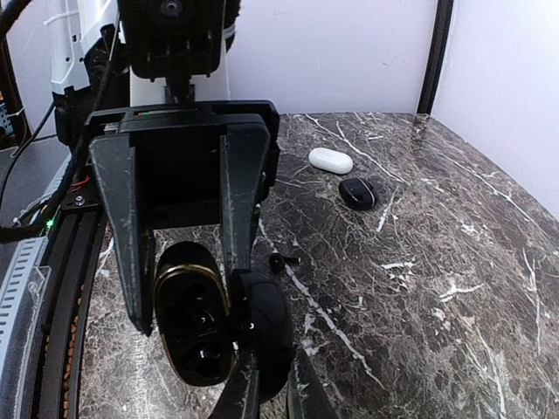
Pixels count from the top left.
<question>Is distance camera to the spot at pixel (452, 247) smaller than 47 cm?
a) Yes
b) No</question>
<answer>a) Yes</answer>
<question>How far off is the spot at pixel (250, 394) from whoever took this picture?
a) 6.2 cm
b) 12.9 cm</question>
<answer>a) 6.2 cm</answer>
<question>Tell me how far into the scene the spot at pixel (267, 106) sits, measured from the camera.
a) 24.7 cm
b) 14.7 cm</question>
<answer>b) 14.7 cm</answer>
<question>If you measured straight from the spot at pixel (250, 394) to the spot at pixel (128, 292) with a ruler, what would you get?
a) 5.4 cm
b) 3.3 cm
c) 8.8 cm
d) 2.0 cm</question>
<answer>a) 5.4 cm</answer>
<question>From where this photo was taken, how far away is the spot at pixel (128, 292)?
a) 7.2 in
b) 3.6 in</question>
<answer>b) 3.6 in</answer>
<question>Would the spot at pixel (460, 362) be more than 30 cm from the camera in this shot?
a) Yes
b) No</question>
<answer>b) No</answer>
